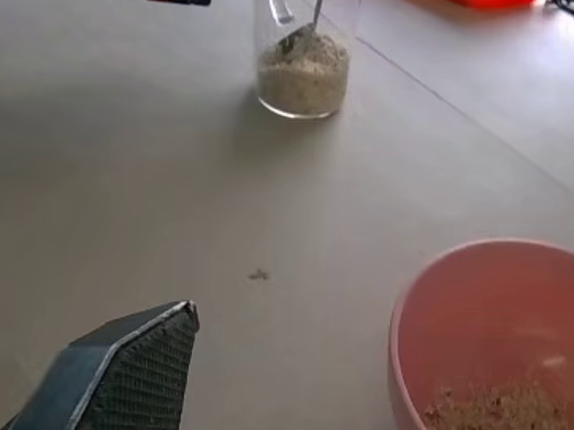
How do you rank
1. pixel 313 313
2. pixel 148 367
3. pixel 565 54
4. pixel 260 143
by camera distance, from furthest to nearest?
pixel 565 54 > pixel 260 143 > pixel 313 313 > pixel 148 367

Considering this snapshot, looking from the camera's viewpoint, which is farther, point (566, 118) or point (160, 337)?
point (566, 118)

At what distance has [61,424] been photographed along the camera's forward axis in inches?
2.55

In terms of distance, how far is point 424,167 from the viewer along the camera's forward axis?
390mm

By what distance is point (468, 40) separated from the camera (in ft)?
1.791

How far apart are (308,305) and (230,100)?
0.177 m

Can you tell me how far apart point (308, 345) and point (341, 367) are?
1.8cm

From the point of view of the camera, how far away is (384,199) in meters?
0.360

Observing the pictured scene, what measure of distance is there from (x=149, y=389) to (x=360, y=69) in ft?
1.366

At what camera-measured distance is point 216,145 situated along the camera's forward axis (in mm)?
377

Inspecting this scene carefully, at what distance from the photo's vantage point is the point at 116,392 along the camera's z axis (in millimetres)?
74

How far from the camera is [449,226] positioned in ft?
1.143

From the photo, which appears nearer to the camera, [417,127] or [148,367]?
[148,367]

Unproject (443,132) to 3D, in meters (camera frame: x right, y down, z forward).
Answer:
(0.104, -0.054, 0.424)

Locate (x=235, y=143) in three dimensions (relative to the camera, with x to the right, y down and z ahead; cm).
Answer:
(-2.9, -4.0, 38.2)

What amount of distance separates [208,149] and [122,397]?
0.996 ft

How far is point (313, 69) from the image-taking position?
1.252 feet

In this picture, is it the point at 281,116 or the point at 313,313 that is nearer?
the point at 313,313

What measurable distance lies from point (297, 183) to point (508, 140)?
162 mm

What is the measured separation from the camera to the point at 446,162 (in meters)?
0.396

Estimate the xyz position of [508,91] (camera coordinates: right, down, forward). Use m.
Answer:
(0.170, -0.094, 0.485)

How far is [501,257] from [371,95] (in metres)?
0.220

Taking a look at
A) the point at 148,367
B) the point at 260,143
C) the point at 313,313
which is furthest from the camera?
the point at 260,143
